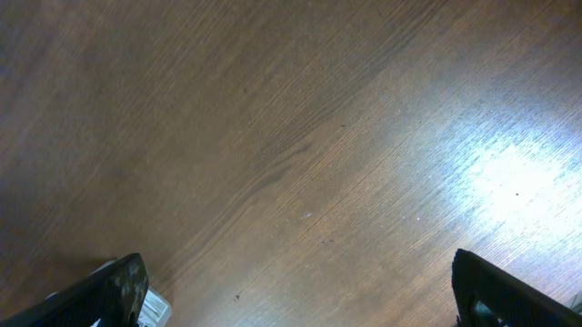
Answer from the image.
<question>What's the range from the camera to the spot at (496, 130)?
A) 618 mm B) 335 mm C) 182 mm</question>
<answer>B</answer>
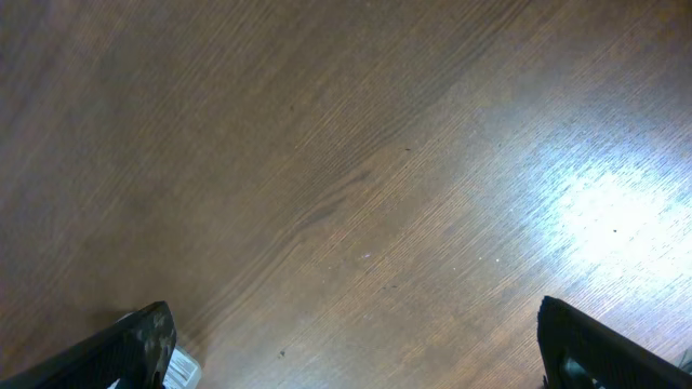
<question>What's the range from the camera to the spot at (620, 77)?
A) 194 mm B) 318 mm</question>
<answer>B</answer>
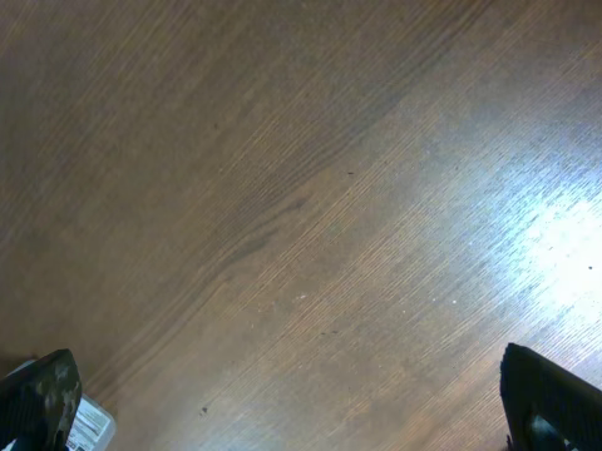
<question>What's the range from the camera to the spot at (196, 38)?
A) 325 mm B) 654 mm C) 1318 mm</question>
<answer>A</answer>
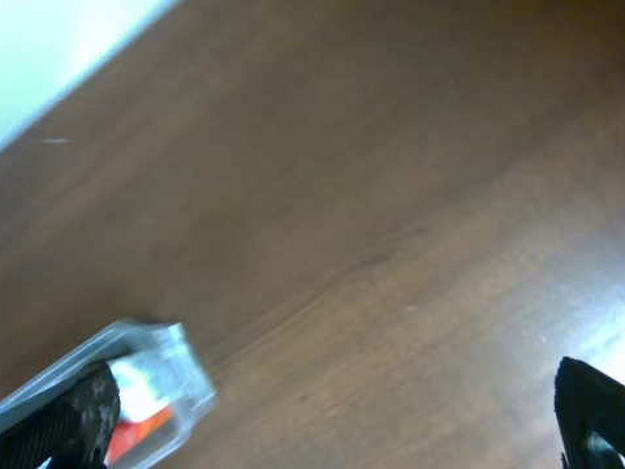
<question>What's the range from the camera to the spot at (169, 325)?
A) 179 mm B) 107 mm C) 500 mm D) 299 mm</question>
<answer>C</answer>
